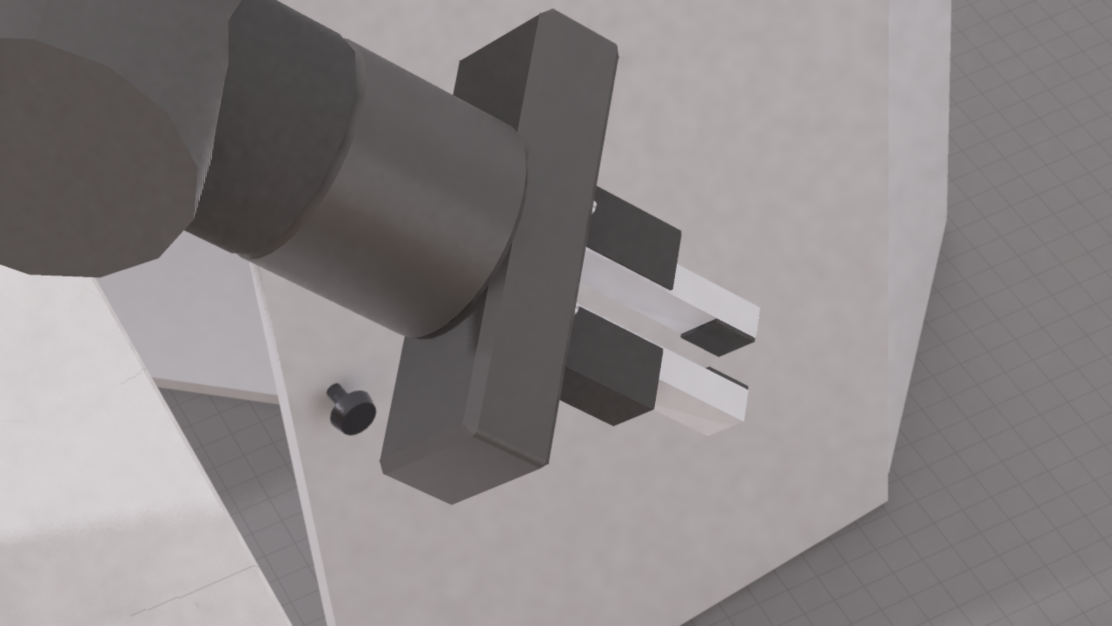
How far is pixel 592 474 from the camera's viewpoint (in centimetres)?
203.0

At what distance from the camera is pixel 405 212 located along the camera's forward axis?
0.877m

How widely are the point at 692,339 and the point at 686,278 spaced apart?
0.024 metres

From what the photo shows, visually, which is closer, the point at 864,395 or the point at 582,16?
the point at 582,16

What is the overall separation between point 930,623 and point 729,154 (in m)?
0.446

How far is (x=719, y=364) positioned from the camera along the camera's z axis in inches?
80.27

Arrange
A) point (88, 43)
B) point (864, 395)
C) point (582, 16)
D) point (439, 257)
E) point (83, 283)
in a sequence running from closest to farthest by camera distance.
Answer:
point (88, 43) < point (439, 257) < point (83, 283) < point (582, 16) < point (864, 395)

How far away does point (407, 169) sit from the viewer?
0.876m

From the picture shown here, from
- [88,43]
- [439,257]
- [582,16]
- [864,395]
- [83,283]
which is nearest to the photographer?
[88,43]

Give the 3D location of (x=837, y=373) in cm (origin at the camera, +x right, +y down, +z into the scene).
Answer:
(18.9, 4.1, 212.4)

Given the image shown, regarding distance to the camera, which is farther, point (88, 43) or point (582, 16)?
point (582, 16)

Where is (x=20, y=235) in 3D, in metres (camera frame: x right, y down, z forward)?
(-0.144, -0.021, 0.850)

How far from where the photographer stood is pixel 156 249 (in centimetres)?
84.7

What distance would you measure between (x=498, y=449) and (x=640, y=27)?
0.934 meters

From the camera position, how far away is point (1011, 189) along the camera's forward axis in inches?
97.11

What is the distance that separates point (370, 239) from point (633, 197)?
1011 mm

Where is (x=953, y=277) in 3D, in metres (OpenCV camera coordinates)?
(0.303, -0.027, 2.408)

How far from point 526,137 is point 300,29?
3.31 inches

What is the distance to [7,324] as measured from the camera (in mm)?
1356

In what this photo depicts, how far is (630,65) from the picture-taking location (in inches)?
71.16

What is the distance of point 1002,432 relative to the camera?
230.1cm

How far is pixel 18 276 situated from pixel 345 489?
21.30 inches

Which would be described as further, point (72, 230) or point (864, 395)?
point (864, 395)
